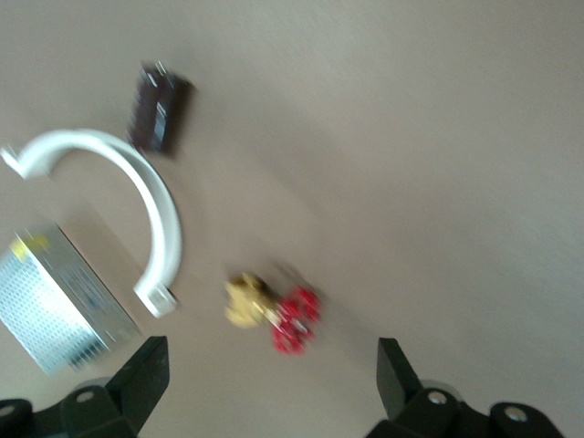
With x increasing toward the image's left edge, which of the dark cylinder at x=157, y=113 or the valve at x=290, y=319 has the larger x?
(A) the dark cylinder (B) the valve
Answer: A
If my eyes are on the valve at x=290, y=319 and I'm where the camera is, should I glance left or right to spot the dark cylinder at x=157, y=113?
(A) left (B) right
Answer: A
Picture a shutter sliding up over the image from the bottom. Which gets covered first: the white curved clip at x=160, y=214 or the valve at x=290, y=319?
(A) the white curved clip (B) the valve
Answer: B
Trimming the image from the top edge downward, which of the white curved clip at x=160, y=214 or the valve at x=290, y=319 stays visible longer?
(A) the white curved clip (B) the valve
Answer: B
